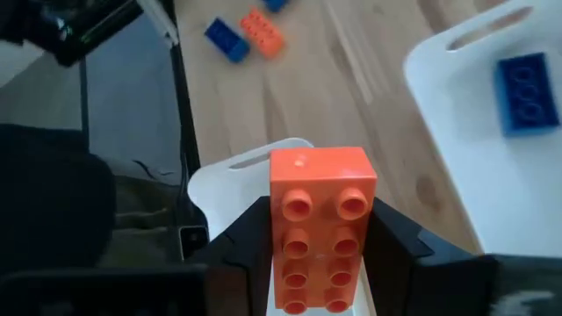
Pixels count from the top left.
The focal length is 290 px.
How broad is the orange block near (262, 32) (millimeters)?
33 millimeters
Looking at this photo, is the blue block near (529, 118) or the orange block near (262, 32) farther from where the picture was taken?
The orange block
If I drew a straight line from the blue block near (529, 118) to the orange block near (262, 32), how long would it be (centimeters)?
29.2 centimeters
